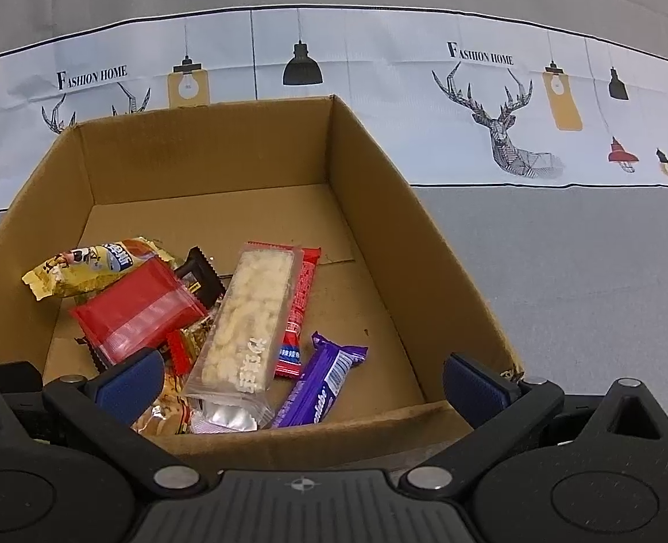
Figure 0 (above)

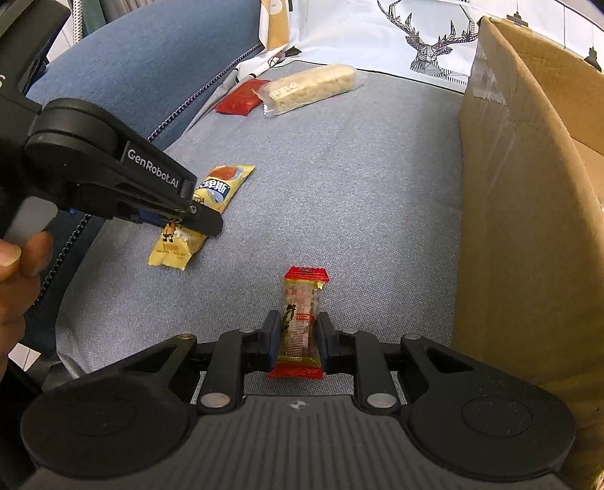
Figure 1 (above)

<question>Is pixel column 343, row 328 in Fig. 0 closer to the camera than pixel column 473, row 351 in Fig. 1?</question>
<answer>No</answer>
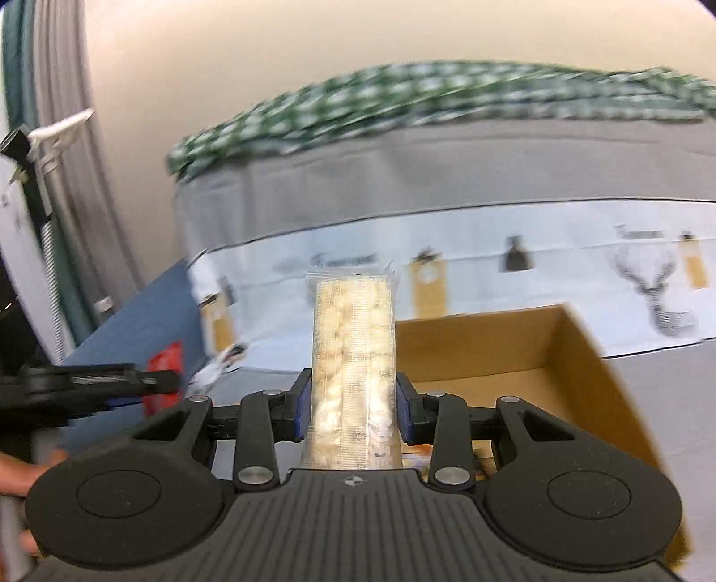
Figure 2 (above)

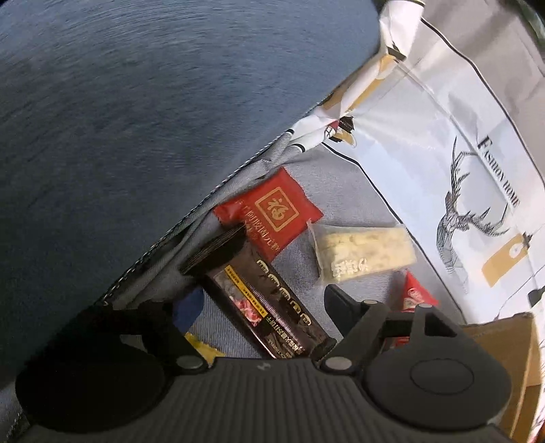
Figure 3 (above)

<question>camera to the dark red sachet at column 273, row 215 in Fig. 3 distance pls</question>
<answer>19.9 cm</answer>
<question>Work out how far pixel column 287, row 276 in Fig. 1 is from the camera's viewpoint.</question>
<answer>15.3 cm</answer>
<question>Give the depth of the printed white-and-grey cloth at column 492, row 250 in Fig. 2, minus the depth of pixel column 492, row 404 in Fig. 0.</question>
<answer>47.5 cm</answer>
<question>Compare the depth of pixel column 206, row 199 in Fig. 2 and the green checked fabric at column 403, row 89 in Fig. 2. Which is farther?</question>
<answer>Pixel column 206, row 199 in Fig. 2</answer>
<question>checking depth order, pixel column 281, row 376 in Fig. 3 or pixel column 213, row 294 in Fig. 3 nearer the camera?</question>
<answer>Pixel column 281, row 376 in Fig. 3</answer>
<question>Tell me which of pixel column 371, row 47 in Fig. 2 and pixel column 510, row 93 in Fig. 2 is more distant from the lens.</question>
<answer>Pixel column 371, row 47 in Fig. 2</answer>
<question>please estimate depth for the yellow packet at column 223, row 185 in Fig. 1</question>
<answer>21.5 cm</answer>
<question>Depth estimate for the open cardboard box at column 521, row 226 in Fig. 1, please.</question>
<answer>9.5 cm</answer>
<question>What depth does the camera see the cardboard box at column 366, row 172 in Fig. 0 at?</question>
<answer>35.0 cm</answer>
